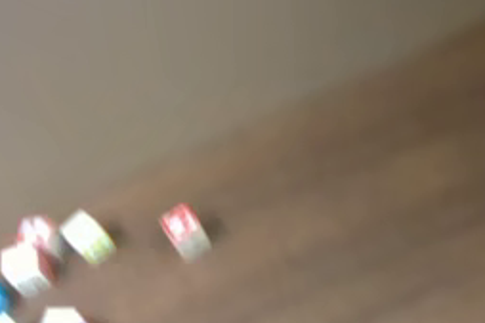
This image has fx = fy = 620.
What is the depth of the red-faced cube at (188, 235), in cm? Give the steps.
Real size ~ 4.7 cm
Edge pixels: (172, 211), (199, 252)
Apparent size = sqrt((199 - 172)**2 + (252 - 211)**2) = 49 px
Distance = focal length * real size / apparent size = 620 * 4.7 / 49 = 59.5 cm
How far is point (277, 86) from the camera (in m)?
0.682
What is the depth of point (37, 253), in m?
0.597
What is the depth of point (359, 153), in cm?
63.4
